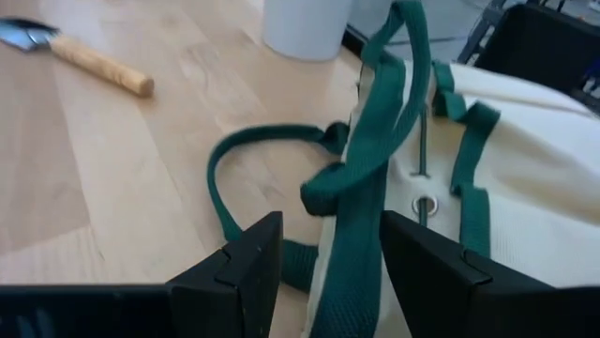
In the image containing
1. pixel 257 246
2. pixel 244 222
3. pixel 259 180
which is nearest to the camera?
pixel 257 246

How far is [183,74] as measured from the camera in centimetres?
27.6

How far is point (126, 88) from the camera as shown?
245mm

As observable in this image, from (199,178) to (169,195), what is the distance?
2.2 centimetres

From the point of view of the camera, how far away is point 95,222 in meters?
0.163

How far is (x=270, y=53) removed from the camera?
33.7 centimetres

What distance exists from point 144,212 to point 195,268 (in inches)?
5.03

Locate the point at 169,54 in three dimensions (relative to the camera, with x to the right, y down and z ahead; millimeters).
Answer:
(-128, -113, 293)

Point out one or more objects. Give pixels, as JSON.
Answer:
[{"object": "raised green strap", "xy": [359, 176]}]

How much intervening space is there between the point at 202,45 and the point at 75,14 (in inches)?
5.15

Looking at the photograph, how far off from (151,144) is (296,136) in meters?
0.106

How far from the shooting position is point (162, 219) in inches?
6.81

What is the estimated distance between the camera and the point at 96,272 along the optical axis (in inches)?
5.75

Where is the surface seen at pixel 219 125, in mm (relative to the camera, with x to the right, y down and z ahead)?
(-64, -36, 237)

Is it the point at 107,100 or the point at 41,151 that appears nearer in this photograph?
the point at 41,151

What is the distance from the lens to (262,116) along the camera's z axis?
256mm

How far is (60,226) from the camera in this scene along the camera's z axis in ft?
0.517

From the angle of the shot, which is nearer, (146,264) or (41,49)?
(146,264)
